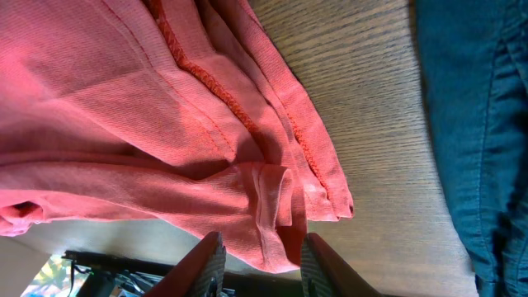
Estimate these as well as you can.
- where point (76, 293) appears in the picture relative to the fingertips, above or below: below
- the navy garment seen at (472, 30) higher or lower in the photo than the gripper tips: higher
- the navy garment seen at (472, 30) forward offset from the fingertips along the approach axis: 10 mm
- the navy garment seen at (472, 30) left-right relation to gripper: right
